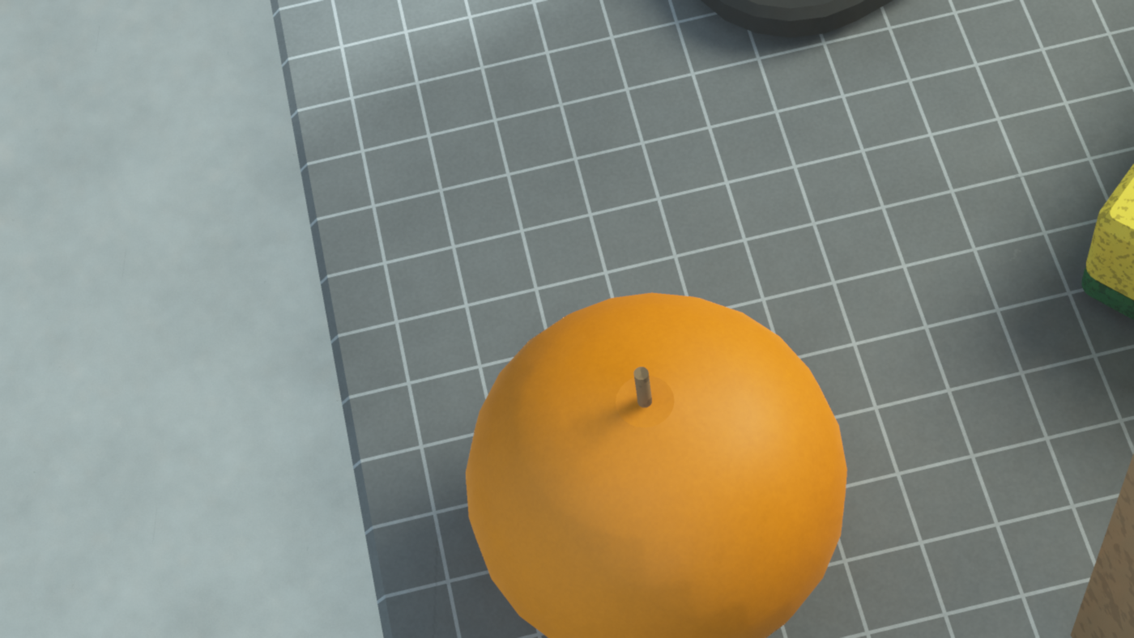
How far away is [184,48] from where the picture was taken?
1444mm

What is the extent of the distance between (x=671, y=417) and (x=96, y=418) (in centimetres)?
101.4

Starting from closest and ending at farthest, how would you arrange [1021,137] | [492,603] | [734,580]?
[734,580] < [492,603] < [1021,137]

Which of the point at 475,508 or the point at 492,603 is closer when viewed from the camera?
the point at 475,508

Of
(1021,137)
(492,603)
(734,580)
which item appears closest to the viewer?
(734,580)

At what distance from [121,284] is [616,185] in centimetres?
96.1

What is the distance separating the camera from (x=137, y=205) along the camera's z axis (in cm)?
137.8

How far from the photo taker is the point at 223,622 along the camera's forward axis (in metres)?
1.22

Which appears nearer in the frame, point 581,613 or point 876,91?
point 581,613

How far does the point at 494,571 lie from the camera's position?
0.36 m

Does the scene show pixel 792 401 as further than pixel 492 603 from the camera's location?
No

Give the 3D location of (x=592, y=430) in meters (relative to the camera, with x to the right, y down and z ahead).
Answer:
(0.004, 0.019, 0.338)

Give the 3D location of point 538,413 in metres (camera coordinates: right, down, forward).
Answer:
(-0.005, 0.016, 0.344)

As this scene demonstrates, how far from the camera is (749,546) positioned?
0.34 m

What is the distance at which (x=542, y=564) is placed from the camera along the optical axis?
34.2cm

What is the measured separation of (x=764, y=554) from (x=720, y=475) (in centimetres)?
1.6

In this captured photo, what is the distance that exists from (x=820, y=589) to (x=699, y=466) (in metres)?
0.07

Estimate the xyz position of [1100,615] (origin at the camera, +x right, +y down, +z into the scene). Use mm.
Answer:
(95, 53, 354)

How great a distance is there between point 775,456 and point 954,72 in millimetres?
142

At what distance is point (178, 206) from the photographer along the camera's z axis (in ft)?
4.51

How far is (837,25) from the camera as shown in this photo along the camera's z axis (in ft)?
1.47

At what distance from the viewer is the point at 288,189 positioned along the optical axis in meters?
1.37

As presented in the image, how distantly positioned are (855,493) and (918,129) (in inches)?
3.54
